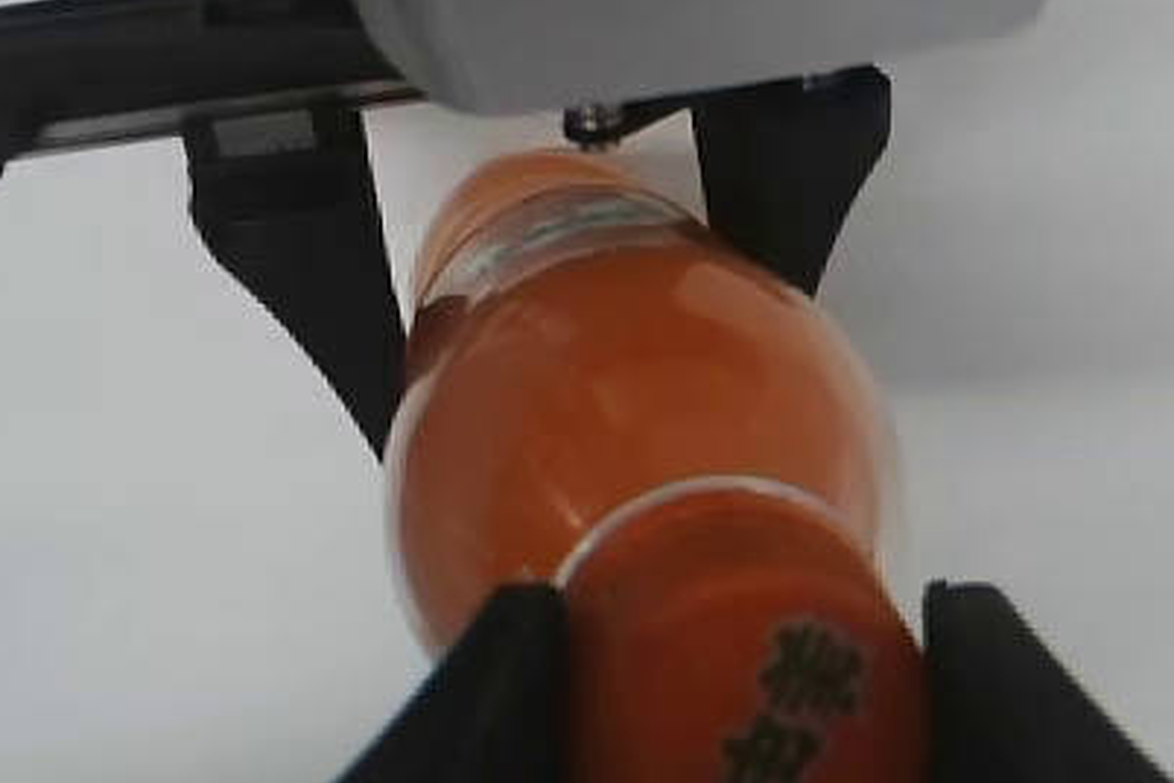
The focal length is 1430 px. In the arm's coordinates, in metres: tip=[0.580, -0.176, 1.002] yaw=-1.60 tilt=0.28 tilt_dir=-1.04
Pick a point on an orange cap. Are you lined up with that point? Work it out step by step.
Orange cap: at (749, 734)
Where the gripper would land: (749, 706)
Offset right in the image ≈ -0.004 m
Offset up in the image ≈ 0.006 m
Image right, in the arm's axes = (cos(yaw), sin(yaw)) = (cos(-1.60), sin(-1.60)) = (-0.029, -1.000)
Image up, in the arm's axes = (-sin(yaw), cos(yaw)) = (1.000, -0.029)
Move = offset right · image right + offset up · image up = -0.004 · (-0.029, -1.000) + 0.006 · (1.000, -0.029) = (0.006, 0.004) m
New position = tip + move = (0.580, -0.176) + (0.006, 0.004) = (0.586, -0.172) m
Length of the move = √(0.006² + 0.004²) = 0.007 m
Lined up (within 0.02 m)? 0.007 < 0.02, so yes
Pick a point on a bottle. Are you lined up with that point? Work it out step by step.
Bottle: at (638, 398)
Where the gripper would land: (749, 706)
Offset right in the image ≈ -0.005 m
Offset up in the image ≈ 0.020 m
Image right, in the arm's axes = (cos(yaw), sin(yaw)) = (cos(-1.60), sin(-1.60)) = (-0.029, -1.000)
Image up, in the arm's axes = (-sin(yaw), cos(yaw)) = (1.000, -0.029)
Move = offset right · image right + offset up · image up = -0.005 · (-0.029, -1.000) + 0.020 · (1.000, -0.029) = (0.020, 0.004) m
New position = tip + move = (0.580, -0.176) + (0.020, 0.004) = (0.600, -0.172) m
Length of the move = √(0.020² + 0.004²) = 0.02040 m
Lined up (within 0.02 m)? 0.02040 ≥ 0.02, so no
